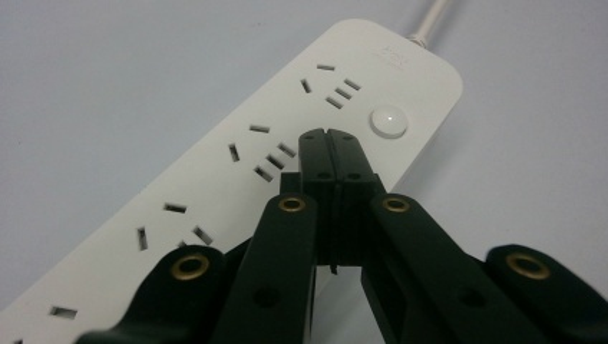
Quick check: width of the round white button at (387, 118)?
1.4 cm
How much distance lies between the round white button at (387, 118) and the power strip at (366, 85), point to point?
2.0 cm
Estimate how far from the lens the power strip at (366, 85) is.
13.4 cm
